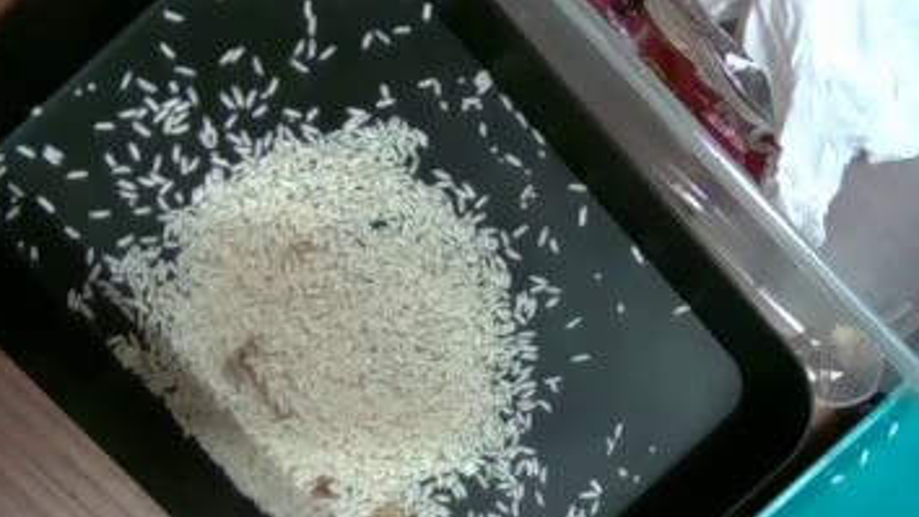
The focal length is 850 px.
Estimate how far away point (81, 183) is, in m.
0.295
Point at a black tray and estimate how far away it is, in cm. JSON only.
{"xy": [14, 71], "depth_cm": 27.5}
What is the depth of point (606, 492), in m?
0.326
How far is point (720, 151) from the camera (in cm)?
26.7
